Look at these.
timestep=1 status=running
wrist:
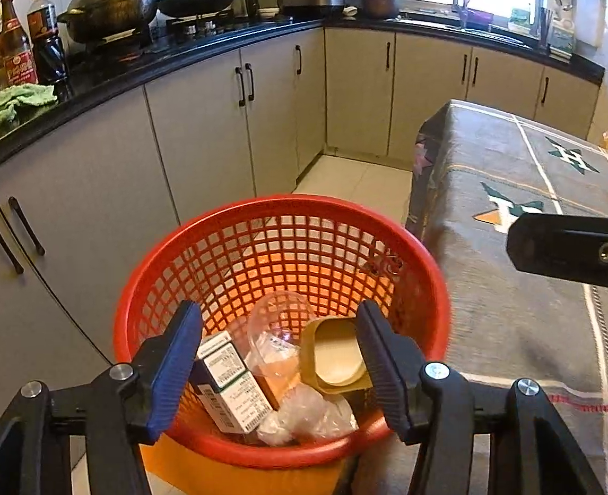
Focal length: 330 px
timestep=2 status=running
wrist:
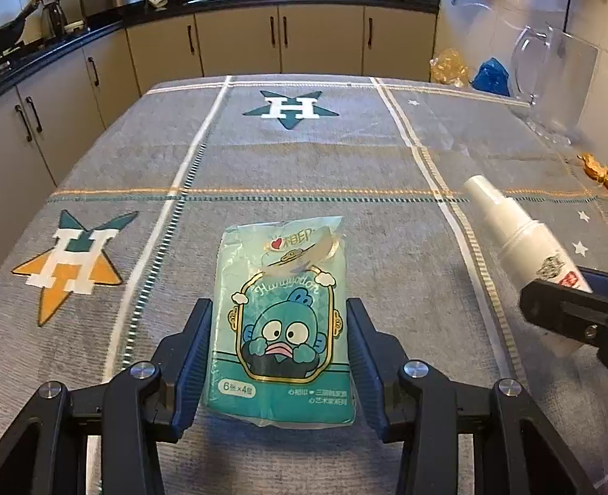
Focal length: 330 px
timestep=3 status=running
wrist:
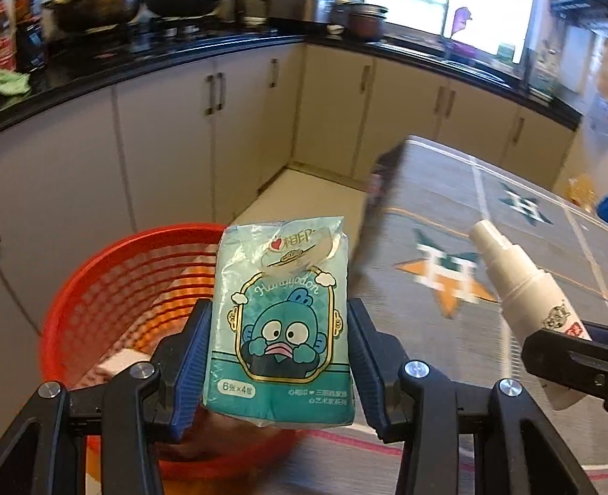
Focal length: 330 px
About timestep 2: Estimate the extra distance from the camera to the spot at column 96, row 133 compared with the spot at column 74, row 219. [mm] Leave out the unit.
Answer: 843
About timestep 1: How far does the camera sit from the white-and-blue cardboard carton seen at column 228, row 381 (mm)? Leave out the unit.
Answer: 220
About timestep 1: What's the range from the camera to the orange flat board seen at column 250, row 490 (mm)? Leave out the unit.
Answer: 246
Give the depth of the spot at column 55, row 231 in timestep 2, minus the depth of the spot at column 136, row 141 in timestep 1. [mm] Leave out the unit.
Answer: -413
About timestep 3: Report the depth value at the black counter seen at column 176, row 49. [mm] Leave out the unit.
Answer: 685
